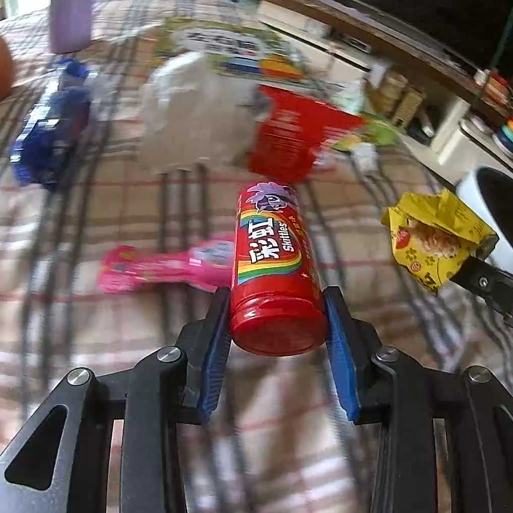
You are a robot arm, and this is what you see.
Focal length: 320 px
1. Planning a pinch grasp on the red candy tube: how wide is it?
2.9 cm.
